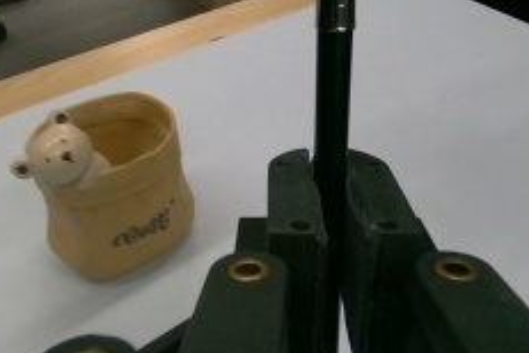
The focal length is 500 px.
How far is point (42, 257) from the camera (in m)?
0.30
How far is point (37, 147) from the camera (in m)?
0.22
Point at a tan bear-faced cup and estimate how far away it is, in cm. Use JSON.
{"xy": [101, 159], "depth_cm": 23.9}
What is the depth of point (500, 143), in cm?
36.8
